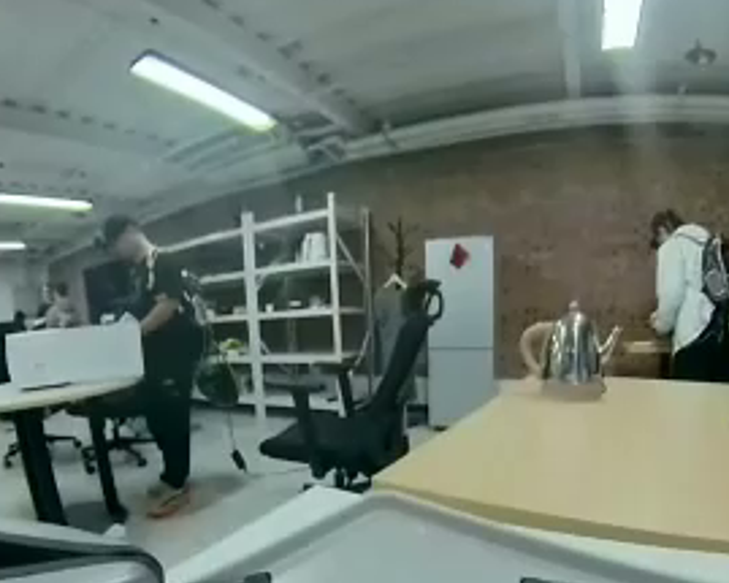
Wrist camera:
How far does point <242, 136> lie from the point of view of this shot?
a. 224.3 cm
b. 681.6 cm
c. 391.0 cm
c
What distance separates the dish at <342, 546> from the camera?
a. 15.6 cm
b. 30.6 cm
b
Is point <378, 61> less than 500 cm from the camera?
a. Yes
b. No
a
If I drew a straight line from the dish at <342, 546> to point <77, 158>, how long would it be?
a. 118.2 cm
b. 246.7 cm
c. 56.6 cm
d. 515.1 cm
d
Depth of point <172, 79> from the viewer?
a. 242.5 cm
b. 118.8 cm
a
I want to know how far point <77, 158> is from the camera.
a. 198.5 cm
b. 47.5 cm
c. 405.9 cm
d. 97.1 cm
c
